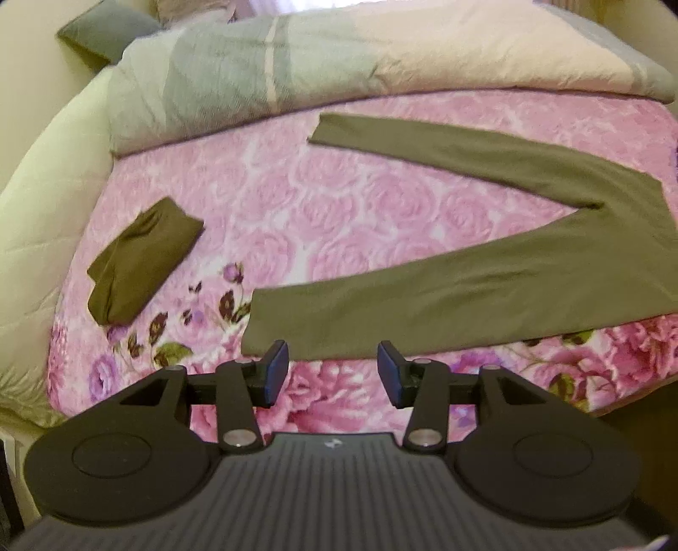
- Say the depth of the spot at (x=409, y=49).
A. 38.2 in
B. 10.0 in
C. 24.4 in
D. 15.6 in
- C
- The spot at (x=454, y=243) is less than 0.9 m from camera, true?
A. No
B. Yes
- B
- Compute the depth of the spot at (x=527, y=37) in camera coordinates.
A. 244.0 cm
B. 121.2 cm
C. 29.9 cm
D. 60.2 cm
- D
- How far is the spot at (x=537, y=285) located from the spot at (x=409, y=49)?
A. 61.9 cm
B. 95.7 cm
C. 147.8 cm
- A
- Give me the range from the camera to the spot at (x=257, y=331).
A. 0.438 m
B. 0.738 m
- A
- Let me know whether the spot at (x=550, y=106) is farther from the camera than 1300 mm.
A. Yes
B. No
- B
